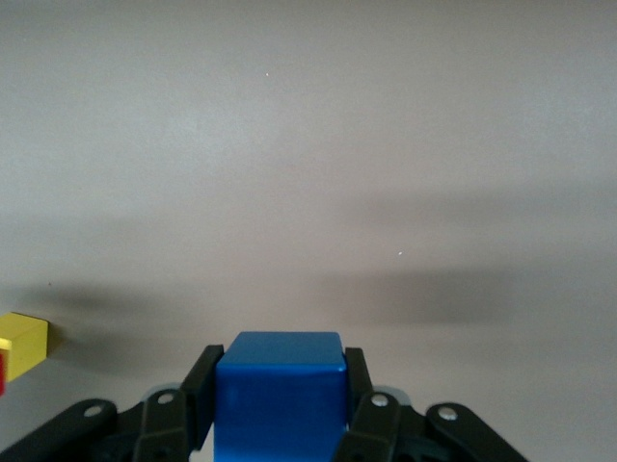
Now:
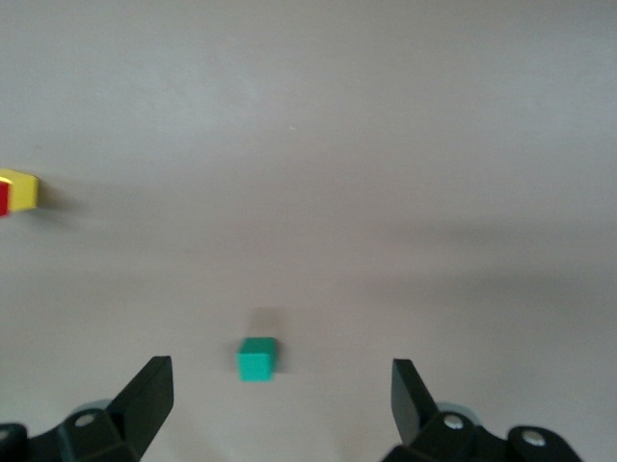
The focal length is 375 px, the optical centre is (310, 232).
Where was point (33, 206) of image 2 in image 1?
[42, 358]
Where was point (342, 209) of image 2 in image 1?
[475, 360]
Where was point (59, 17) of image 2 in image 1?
[73, 119]
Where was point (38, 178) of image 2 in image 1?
[48, 322]
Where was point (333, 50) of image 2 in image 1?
[463, 145]
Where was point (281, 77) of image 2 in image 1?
[387, 185]
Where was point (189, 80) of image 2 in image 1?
[252, 193]
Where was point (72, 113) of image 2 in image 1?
[92, 240]
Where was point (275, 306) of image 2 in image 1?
out of view
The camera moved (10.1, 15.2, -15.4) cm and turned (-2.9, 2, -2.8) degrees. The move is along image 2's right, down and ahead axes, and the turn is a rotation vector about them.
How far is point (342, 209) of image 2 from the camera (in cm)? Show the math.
Match in image 1: (475, 360)
Lens distortion: small
Without the rotation = (475, 360) rotated by (2.9, -2, 2.8) degrees = (451, 345)
Disparity in y = 345 − 209 = 136 px
Pixels from centre = 345 − 232 = 113 px
Depth = (focal length × move down − pixels from centre × move ahead) / disparity = (375 × 15.2 − 113 × (-15.4)) / 136 = (5700 − (-1740.2)) / 136 = 7440.2 / 136 = 54.7 cm
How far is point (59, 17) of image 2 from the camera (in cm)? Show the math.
Match in image 1: (73, 119)
Lens distortion: small
Without the rotation = (73, 119) rotated by (2.9, -2, 2.8) degrees = (56, 83)
Disparity in y = 83 − 17 = 66 px
Pixels from centre = 83 − 232 = -149 px
Depth = (focal length × move down − pixels from centre × move ahead) / disparity = (375 × 15.2 − (-149) × (-15.4)) / 66 = (5700 − 2294.6) / 66 = 3405.4 / 66 = 51.6 cm
